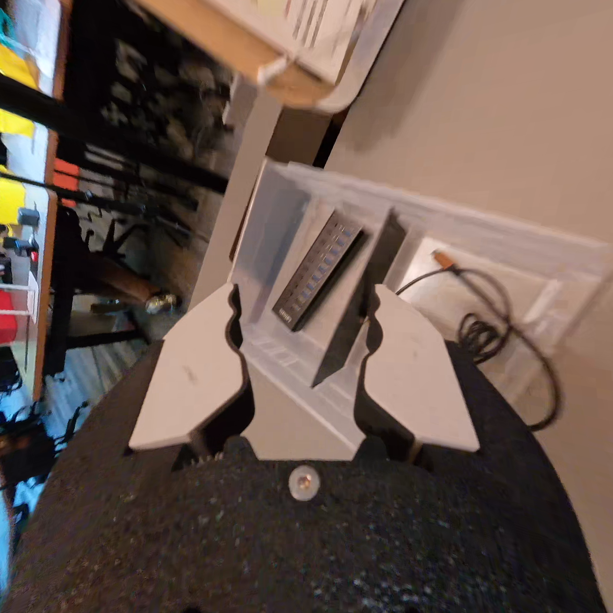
[INFO] depth reading for the spot at pixel column 107, row 230 (inches): 85.0
[INFO] the spot at pixel column 208, row 239 observed depth (inches): 60.5
[INFO] the spot at pixel column 307, row 493 camera depth (inches): 2.0
[INFO] closer one (the spot at pixel column 13, row 523, the spot at pixel column 542, row 327): spot at pixel column 542, row 327
